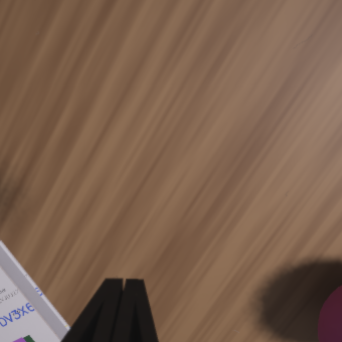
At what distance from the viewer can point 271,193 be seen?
182 millimetres

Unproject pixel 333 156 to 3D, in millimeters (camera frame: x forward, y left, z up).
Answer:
(177, -79, 7)

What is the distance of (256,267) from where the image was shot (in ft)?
0.636

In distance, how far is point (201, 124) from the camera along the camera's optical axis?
0.170 metres

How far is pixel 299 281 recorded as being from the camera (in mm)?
197

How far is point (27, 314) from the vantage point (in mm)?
183

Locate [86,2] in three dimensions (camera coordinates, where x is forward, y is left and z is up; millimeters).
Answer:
(154, 36, 72)

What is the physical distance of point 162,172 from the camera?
17.7 centimetres

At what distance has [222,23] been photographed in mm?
158

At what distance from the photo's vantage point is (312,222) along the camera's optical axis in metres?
0.187

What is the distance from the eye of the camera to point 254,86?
6.53 inches

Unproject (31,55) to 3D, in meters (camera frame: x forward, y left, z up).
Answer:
(0.159, 0.062, 0.051)
